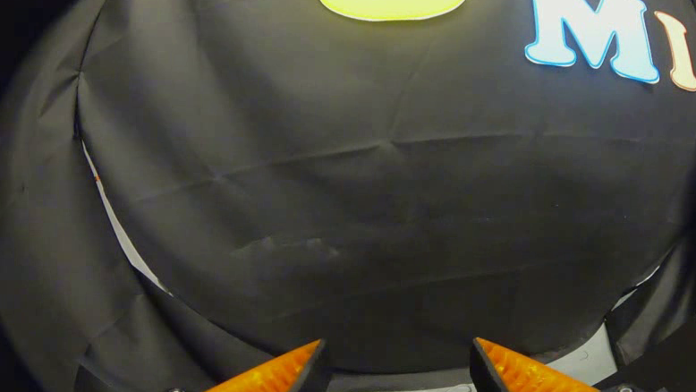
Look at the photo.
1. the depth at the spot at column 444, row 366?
752 millimeters
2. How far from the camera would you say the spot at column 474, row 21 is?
403 millimeters
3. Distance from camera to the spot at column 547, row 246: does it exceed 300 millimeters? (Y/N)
Y
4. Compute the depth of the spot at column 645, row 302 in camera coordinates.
554 millimeters
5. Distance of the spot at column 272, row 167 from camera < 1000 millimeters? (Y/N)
Y
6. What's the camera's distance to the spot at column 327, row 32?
423 millimeters
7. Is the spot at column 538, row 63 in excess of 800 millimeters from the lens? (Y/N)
N
